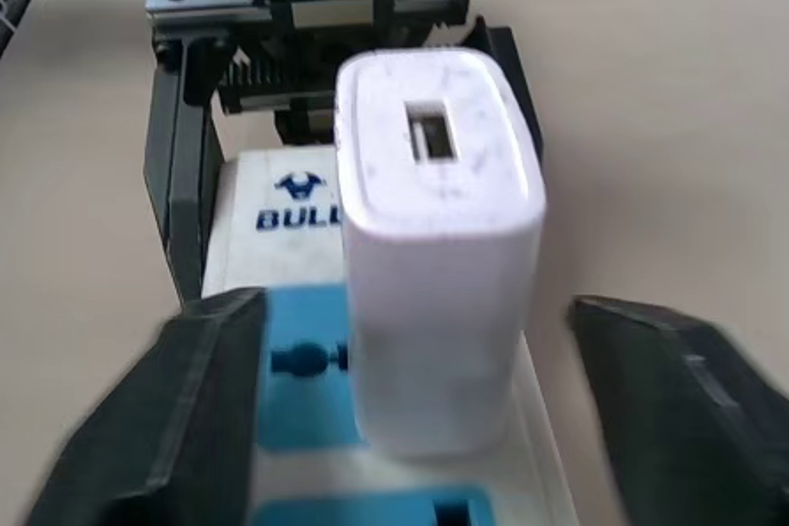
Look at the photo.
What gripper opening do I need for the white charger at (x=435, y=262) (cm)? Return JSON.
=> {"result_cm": 2.3}
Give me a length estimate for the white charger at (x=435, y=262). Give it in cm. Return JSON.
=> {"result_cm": 6.1}
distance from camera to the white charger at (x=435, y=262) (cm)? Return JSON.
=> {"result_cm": 8.2}
